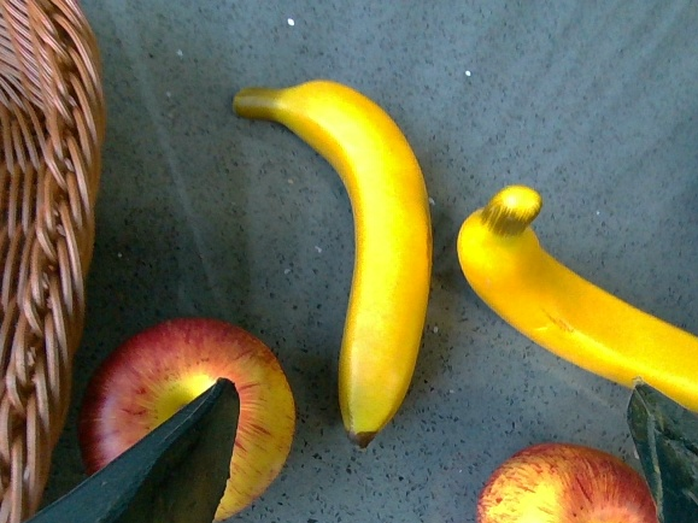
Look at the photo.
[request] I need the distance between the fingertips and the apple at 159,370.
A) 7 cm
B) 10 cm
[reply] B
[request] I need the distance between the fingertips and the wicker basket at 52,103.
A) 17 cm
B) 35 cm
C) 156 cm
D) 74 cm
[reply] A
